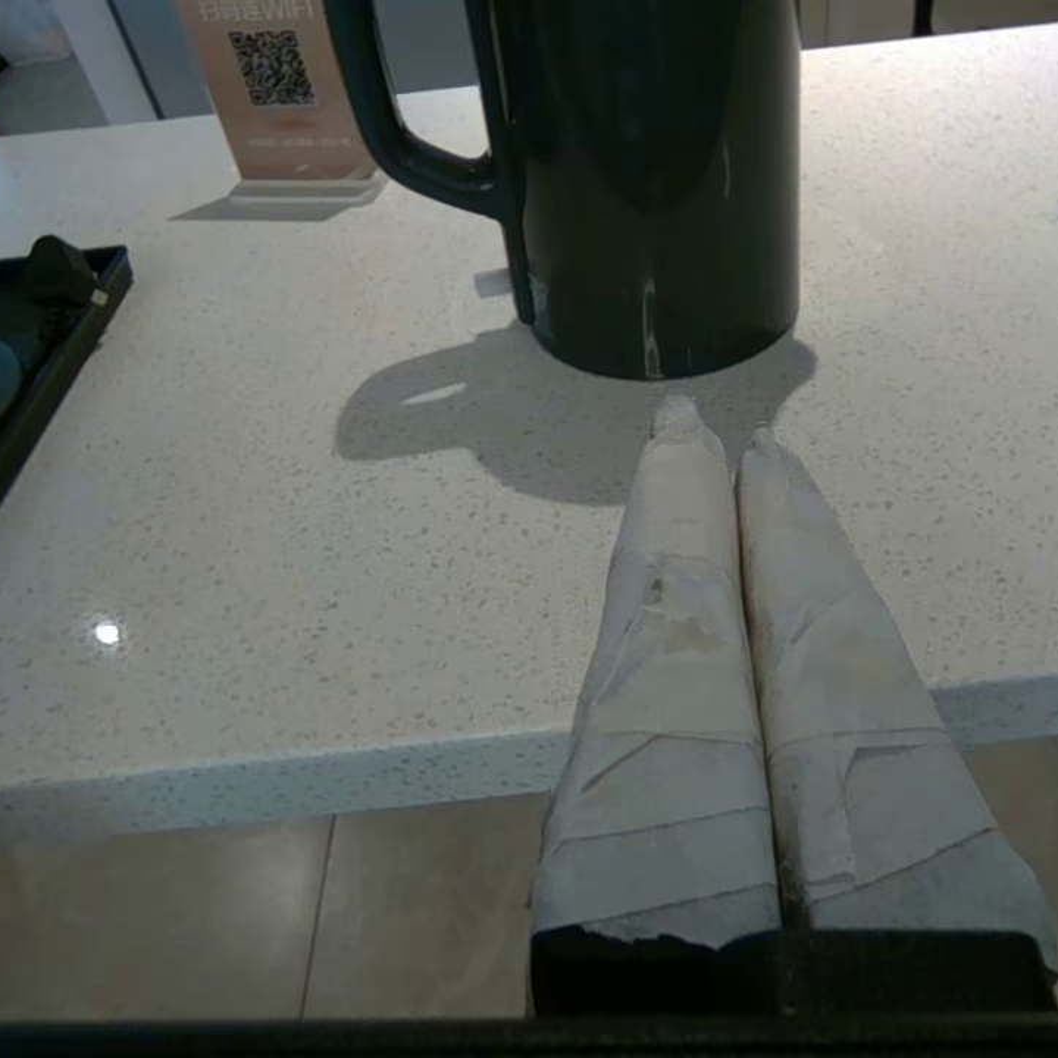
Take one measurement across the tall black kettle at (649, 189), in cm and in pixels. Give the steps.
True size ≈ 16.9 cm
Edges: (410, 189), (797, 189)
Size in pixels = 797 - 410 = 387 px
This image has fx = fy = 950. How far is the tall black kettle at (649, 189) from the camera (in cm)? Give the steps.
Distance = focal length * true size / size in pixels = 950 * 16.9 / 387 = 41.5 cm
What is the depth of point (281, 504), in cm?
40.1
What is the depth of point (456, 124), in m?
0.68
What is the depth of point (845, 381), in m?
0.43
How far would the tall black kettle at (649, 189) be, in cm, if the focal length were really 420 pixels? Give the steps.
Distance = focal length * true size / size in pixels = 420 * 16.9 / 387 = 18.3 cm
